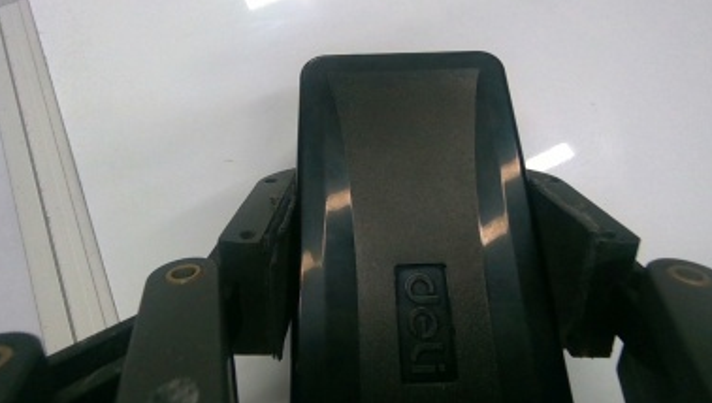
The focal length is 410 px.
Q1. Say the depth of point column 699, row 89. Give it in centimetres. Answer in a sentence.
A1. The camera is 13.2 cm from point column 699, row 89.

Q2. How far would I have to move to get from the eraser @ column 407, row 241 to point column 161, row 110 in a straight line in centimetres? Tell me briefly.
A2. ~9.8 cm

Q3. Who is nearer to the camera, point column 102, row 144 or point column 428, row 373? Answer in a sentence.
A3. Point column 428, row 373 is in front.

Q4. How far does the camera sit from the eraser @ column 407, row 241 in centimetres? Tell me briefly.
A4. 8.1 cm.

Q5. Estimate the true distance between point column 243, row 281 and point column 428, row 373. Give it in centimetres. Tell me briefly.
A5. Roughly 3.6 cm.

Q6. Is point column 462, row 4 more in the foreground than point column 243, row 281?
A6. no

Q7. How far away from the viewer does point column 161, row 110 sit in centimetres? Answer in a sentence.
A7. It's roughly 13.3 cm from the lens.

